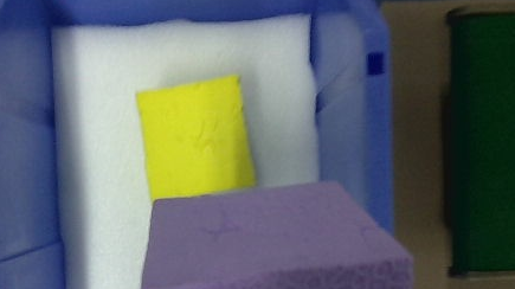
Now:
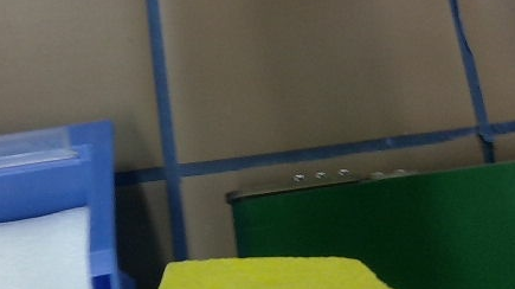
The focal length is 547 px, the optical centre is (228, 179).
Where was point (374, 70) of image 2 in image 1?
hidden
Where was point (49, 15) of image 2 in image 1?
out of view
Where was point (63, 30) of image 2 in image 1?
out of view
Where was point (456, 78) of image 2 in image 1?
out of view
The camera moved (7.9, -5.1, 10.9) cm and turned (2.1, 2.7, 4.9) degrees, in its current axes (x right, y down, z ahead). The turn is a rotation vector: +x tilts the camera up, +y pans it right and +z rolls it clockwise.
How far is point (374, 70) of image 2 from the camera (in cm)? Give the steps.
Match in image 1: hidden, so can't triangulate
Depth by eye ≈ 39.8 cm
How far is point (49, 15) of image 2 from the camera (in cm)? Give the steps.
Match in image 1: out of view, so can't triangulate
Depth by eye ≈ 37.8 cm
